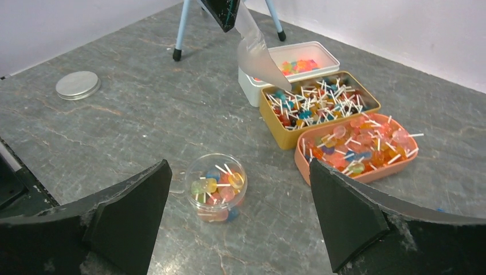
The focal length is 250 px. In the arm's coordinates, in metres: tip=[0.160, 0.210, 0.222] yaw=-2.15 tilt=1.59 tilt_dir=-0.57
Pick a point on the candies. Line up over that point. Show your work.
Candies: pixel (316, 101)
Spot straight below the gripper: (239, 262)
Offset right in the picture ≈ 0.142 m
Offset up in the picture ≈ 0.274 m
Picture right, in the arm's axes = (cos(yaw), sin(yaw)) = (cos(-2.15), sin(-2.15)) = (-0.547, -0.837)
Picture up, in the arm's axes = (-sin(yaw), cos(yaw)) = (0.837, -0.547)
Move = offset right × picture right + offset up × picture up = 0.142 × (-0.547, -0.837) + 0.274 × (0.837, -0.547) = (0.152, -0.269) m
New position = tip + move = (0.160, 0.210) + (0.152, -0.269) = (0.312, -0.059) m
Distance to move = √(0.152² + (-0.269)²) = 0.309 m
Lined up already (within 0.02 m)? 0.309 ≥ 0.02, so no
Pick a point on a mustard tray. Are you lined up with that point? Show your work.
Mustard tray: pixel (274, 133)
Spot straight below the gripper: (239, 262)
Offset right in the picture ≈ 0.059 m
Offset up in the picture ≈ 0.205 m
Picture right, in the arm's axes = (cos(yaw), sin(yaw)) = (cos(-2.15), sin(-2.15)) = (-0.547, -0.837)
Picture up, in the arm's axes = (-sin(yaw), cos(yaw)) = (0.837, -0.547)
Move = offset right × picture right + offset up × picture up = 0.059 × (-0.547, -0.837) + 0.205 × (0.837, -0.547) = (0.139, -0.162) m
New position = tip + move = (0.160, 0.210) + (0.139, -0.162) = (0.299, 0.048) m
Distance to move = √(0.139² + (-0.162)²) = 0.213 m
Lined up (within 0.02 m)? 0.213 ≥ 0.02, so no
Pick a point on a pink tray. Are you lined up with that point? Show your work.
Pink tray: pixel (366, 149)
Spot straight below the gripper: (239, 262)
Offset right in the picture ≈ 0.205 m
Offset up in the picture ≈ 0.163 m
Picture right, in the arm's axes = (cos(yaw), sin(yaw)) = (cos(-2.15), sin(-2.15)) = (-0.547, -0.837)
Picture up, in the arm's axes = (-sin(yaw), cos(yaw)) = (0.837, -0.547)
Move = offset right × picture right + offset up × picture up = 0.205 × (-0.547, -0.837) + 0.163 × (0.837, -0.547) = (0.024, -0.261) m
New position = tip + move = (0.160, 0.210) + (0.024, -0.261) = (0.184, -0.051) m
Distance to move = √(0.024² + (-0.261)²) = 0.262 m
Lined up (within 0.02 m)? 0.262 ≥ 0.02, so no
